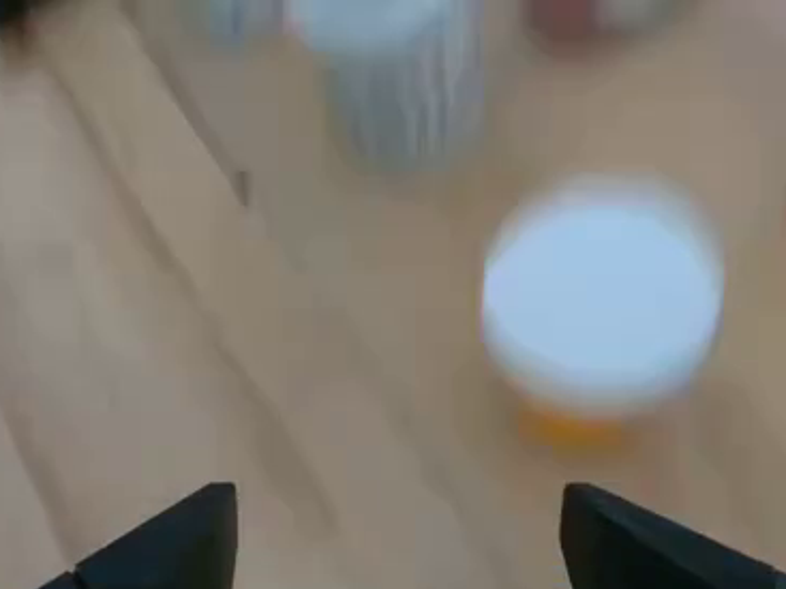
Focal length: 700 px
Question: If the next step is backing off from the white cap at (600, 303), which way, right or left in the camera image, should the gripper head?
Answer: left

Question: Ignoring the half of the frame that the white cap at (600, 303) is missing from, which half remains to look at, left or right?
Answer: right

